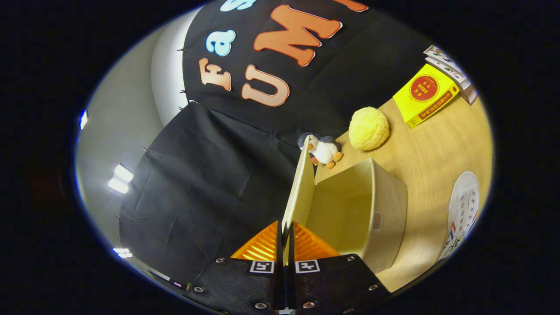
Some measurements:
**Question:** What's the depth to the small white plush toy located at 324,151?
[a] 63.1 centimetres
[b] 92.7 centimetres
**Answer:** a

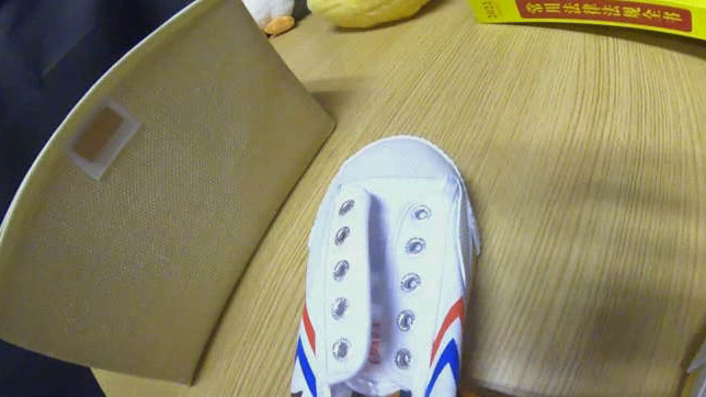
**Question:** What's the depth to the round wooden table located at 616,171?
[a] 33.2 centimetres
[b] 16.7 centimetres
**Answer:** b

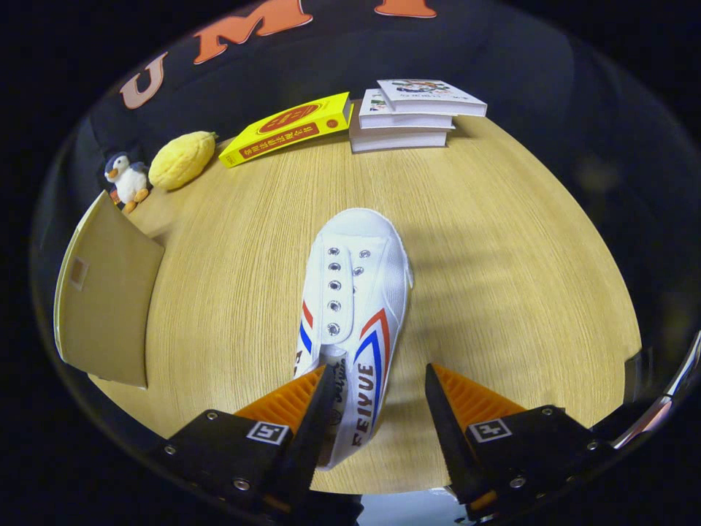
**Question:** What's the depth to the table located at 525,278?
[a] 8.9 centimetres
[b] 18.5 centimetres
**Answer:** b

